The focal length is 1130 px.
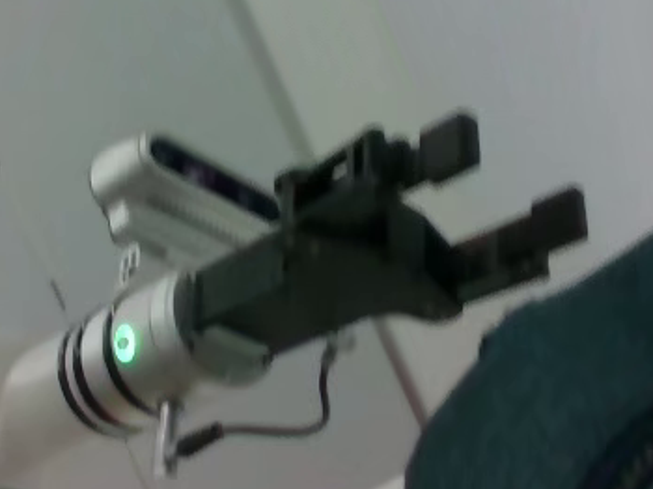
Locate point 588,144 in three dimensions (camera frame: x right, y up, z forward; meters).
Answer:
(0.191, 0.073, 0.836)

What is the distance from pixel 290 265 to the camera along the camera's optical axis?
39.9 cm

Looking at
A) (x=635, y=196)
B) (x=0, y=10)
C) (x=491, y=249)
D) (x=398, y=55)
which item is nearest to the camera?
(x=491, y=249)

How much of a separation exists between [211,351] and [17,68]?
0.988m

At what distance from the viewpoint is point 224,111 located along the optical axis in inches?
54.15

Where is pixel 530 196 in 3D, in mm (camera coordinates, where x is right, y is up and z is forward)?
(167, 39, 939)

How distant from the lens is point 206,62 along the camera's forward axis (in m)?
1.372

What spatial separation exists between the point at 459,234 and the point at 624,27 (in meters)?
0.371

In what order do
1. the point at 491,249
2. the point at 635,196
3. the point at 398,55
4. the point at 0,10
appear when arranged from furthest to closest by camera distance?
the point at 0,10, the point at 398,55, the point at 635,196, the point at 491,249

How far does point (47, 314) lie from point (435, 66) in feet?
2.022

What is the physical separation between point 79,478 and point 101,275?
24.2 cm

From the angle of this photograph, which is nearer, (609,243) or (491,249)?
(491,249)

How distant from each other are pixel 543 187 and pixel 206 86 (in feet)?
1.896

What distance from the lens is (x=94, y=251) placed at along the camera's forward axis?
1.356m

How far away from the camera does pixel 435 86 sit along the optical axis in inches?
39.30

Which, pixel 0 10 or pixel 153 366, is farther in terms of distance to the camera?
pixel 0 10

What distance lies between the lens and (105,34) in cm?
135.7

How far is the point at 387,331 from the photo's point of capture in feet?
4.607

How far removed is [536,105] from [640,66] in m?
0.134

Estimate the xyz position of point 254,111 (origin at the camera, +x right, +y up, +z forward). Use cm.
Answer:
(-8.8, 16.4, 138.0)

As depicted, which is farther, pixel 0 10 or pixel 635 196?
pixel 0 10

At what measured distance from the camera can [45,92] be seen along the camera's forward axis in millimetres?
1349

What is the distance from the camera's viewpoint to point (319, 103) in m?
1.286
